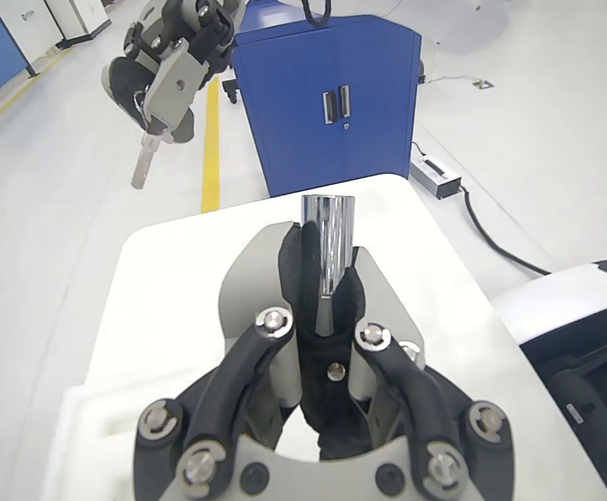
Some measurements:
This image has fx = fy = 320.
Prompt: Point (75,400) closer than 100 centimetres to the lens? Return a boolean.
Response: true

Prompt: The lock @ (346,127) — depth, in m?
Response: The camera is 1.171 metres from the lock @ (346,127).

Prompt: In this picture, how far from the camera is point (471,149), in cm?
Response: Approximately 171.6 centimetres.

